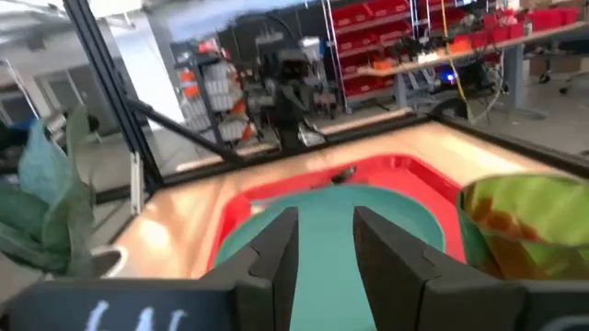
Query: Say how much deeper the surface at (1, 72) sits than the surface at (221, 62).
Result: About 0.82 m.
Query: Could you check if the surface at (247, 211) is closer to the camera than 0.3 m?
Result: No.
Query: Which one is deeper in the image, the surface at (428, 96) or the surface at (157, 255)?
Result: The surface at (428, 96).
Query: What's the range from the camera to the surface at (190, 124)?
Result: About 2.71 m.
Query: Tell me how far into the scene the surface at (559, 139) sits, measured from the camera.
Result: About 2.19 m.
